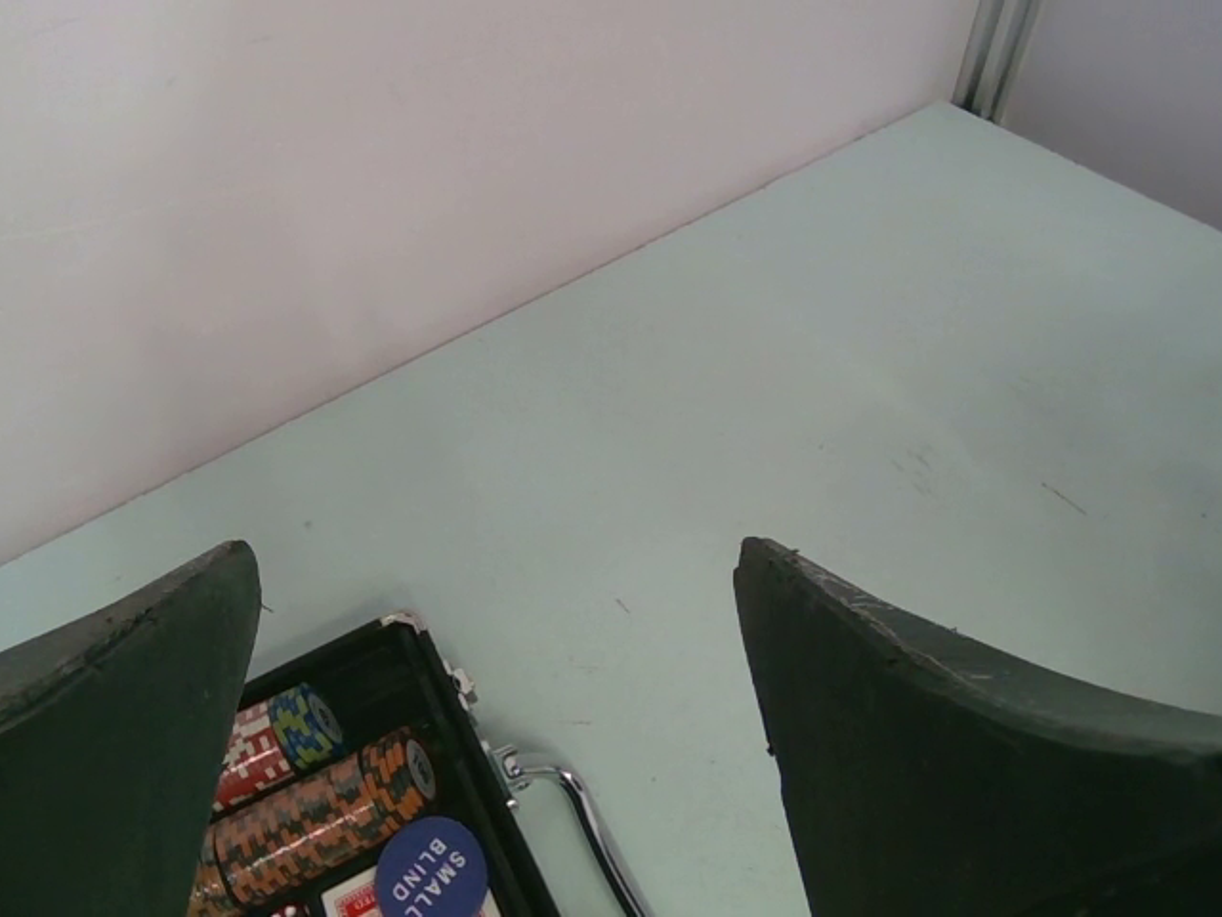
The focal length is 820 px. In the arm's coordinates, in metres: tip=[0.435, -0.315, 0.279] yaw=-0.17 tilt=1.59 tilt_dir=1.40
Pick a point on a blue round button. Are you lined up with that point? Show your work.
Blue round button: at (430, 868)
Where the gripper would land if lowered straight down: (594, 900)
Gap right in the image ~ -0.065 m
Gap up in the image ~ 0.008 m
Image right, in the arm's axes = (cos(yaw), sin(yaw)) = (cos(-0.17), sin(-0.17)) = (0.986, -0.169)
Image up, in the arm's axes = (-sin(yaw), cos(yaw)) = (0.169, 0.986)
Move = gap right * image right + gap up * image up = -0.065 * (0.986, -0.169) + 0.008 * (0.169, 0.986) = (-0.063, 0.019) m
New position = tip + move = (0.435, -0.315) + (-0.063, 0.019) = (0.372, -0.296) m
Length of the move = sqrt((-0.063)**2 + 0.019**2) = 0.066 m
Lined up (within 0.02 m)? 0.066 >= 0.02, so no
